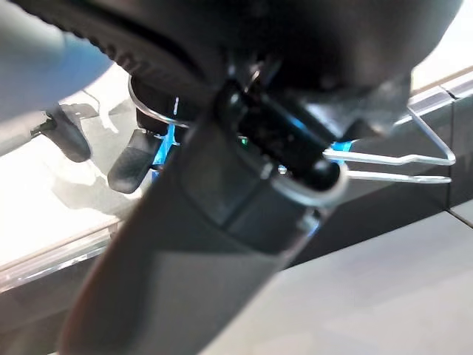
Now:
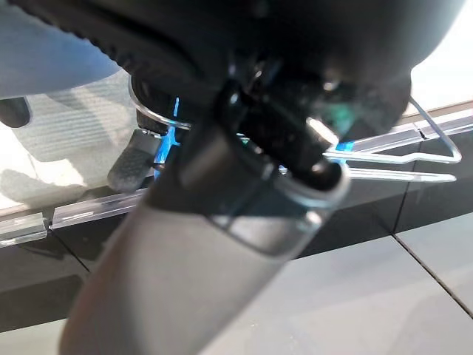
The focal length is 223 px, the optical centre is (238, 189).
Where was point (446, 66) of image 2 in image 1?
[465, 23]
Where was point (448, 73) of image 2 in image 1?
[469, 30]
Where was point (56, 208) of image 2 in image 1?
[118, 224]
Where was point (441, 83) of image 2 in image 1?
[464, 42]
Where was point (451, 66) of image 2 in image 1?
[470, 22]
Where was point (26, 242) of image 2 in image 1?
[96, 254]
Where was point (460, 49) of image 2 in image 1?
out of view
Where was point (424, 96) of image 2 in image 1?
[449, 58]
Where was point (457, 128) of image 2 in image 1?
out of view
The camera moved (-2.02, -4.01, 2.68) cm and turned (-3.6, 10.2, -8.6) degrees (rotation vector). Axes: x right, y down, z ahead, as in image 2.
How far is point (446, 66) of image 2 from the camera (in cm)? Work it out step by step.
Match in image 1: (465, 23)
Lens distortion: too large to triangulate
Estimated depth ≈ 50.2 cm
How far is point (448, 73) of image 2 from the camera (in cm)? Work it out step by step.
Match in image 1: (469, 30)
Lens distortion: too large to triangulate
Estimated depth ≈ 51.3 cm
